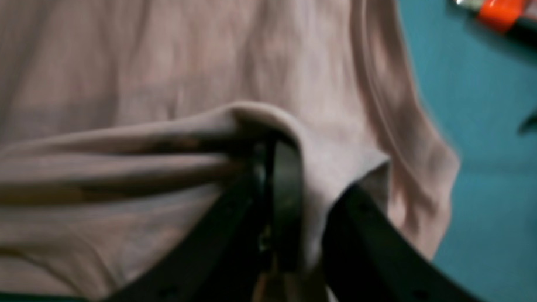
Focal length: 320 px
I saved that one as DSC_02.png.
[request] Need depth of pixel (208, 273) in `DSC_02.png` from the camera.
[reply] 0.062 metres
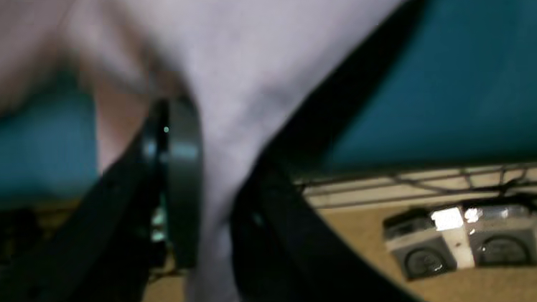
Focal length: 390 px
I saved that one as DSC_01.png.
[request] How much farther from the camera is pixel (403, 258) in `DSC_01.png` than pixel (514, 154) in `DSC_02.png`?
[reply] 0.779 metres
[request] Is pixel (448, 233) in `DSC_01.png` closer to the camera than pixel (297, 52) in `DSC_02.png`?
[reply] no
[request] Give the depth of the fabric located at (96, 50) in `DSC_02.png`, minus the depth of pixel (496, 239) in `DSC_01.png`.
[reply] -0.672 metres
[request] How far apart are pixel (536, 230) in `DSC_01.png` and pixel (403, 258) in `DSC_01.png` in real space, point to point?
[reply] 0.244 metres
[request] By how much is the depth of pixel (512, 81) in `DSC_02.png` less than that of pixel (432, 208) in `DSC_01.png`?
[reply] 0.760 metres
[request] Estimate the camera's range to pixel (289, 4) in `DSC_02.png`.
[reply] 0.194 metres
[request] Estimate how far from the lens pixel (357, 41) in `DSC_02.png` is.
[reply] 0.188 metres
